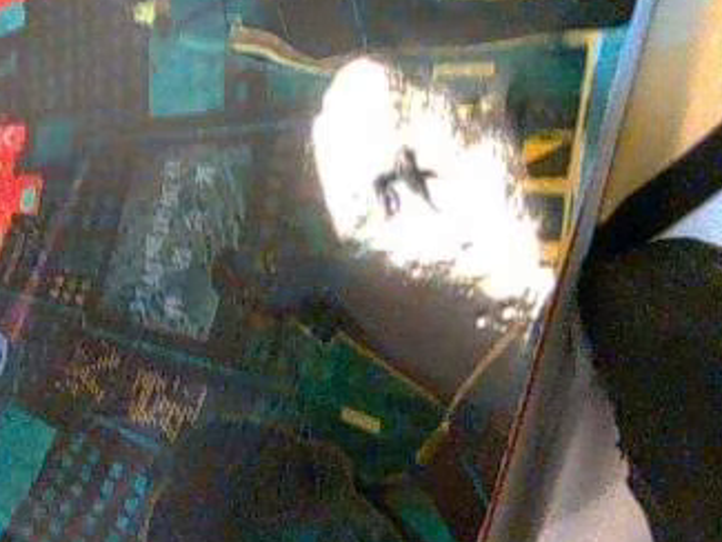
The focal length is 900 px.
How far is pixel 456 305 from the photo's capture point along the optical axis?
0.098 m

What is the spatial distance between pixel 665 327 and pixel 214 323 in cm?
5.2

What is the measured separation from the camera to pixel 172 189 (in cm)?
11.7

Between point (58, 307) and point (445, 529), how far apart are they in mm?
62

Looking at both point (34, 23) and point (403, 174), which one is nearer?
point (403, 174)

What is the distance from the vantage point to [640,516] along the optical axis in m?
0.106

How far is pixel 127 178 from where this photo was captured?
0.397ft

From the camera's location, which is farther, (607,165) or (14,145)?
(14,145)

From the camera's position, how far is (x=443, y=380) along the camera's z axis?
0.323 ft

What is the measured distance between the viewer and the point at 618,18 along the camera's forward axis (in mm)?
94

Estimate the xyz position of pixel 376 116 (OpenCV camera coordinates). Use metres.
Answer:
(0.002, -0.018, 0.104)

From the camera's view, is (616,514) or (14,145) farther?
(14,145)

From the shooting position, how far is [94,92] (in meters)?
0.125

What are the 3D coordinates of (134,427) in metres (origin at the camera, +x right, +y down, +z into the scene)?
(-0.030, 0.021, 0.118)

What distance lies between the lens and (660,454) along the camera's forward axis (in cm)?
9.1

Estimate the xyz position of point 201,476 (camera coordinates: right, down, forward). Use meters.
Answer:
(-0.020, 0.026, 0.113)

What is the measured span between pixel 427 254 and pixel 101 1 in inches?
2.53

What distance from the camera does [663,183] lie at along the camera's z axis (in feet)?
0.348

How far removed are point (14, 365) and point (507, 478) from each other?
73mm
